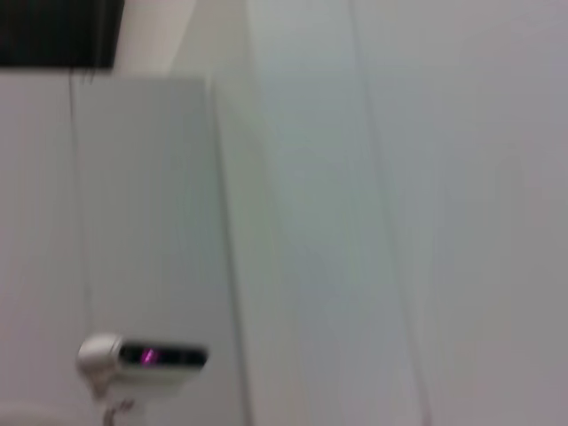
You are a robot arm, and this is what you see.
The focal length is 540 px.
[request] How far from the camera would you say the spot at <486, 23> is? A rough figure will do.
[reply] ~50 cm
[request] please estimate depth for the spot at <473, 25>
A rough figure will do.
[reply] ~51 cm
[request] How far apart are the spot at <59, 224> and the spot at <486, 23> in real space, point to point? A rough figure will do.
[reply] ~111 cm
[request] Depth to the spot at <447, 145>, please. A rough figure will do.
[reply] ~55 cm
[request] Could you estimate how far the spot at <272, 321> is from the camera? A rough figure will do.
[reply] ~109 cm
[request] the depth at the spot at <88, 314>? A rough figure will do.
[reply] ~128 cm
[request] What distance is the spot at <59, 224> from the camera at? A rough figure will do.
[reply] ~130 cm
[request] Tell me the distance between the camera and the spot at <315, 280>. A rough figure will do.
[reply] ~86 cm
